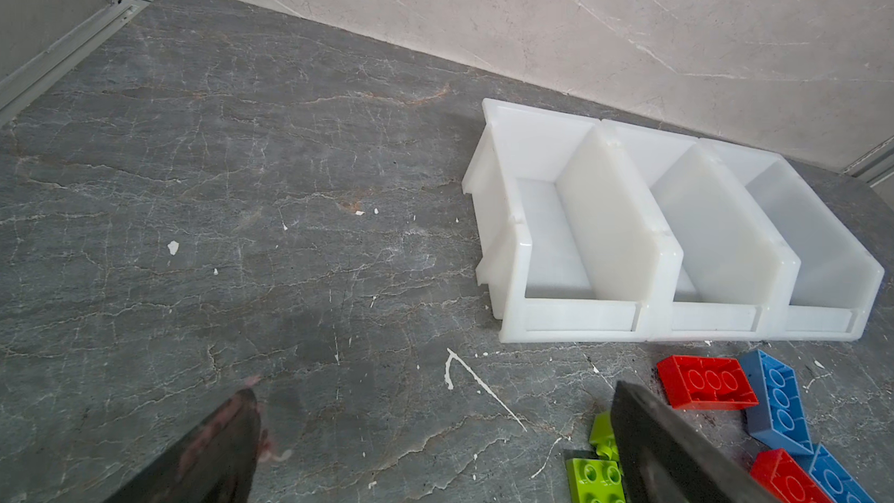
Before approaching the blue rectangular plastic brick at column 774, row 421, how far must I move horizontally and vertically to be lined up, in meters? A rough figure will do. right by 0.25 m, down by 0.17 m
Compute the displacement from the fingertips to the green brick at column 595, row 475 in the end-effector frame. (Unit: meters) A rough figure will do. right by 0.10 m, down by 0.15 m, forward by 0.07 m
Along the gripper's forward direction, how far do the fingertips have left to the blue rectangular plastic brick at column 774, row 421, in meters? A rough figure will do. 0.11 m
